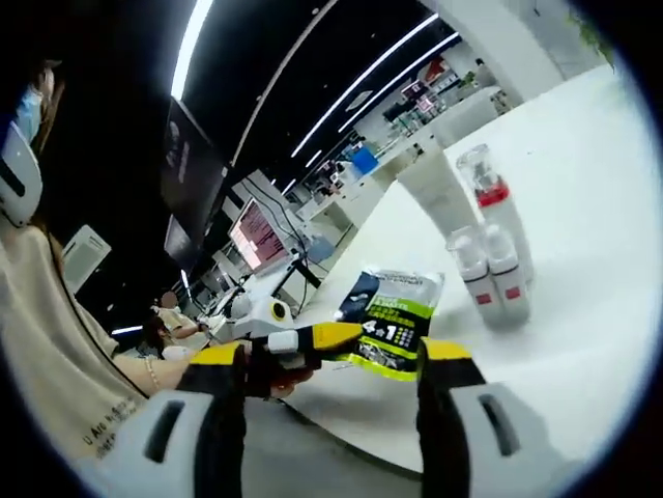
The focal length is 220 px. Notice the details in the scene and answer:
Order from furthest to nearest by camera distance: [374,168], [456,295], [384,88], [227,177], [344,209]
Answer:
[384,88]
[344,209]
[374,168]
[227,177]
[456,295]

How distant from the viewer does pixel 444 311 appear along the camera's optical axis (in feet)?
0.839

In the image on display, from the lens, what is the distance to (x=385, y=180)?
2781 millimetres

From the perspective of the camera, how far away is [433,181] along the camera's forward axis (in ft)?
0.630

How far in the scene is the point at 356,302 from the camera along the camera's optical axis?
0.242 metres

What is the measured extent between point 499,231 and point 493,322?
4.30 inches

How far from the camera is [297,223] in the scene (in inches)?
161.12

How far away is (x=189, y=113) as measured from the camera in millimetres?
414

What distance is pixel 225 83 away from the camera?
1.785 metres

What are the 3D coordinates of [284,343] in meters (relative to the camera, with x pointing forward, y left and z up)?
(0.200, 0.046, -0.097)

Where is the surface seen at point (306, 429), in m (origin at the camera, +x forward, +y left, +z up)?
(0.248, 0.037, -0.280)

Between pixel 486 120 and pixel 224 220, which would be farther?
pixel 224 220

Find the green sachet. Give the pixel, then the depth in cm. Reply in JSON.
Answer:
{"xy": [396, 326], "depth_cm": 19.3}

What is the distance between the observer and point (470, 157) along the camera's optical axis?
0.161 metres

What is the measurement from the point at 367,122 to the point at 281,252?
19.700 ft

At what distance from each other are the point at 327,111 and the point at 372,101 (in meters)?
1.582

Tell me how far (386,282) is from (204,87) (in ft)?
8.842

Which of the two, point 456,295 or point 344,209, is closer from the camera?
point 456,295
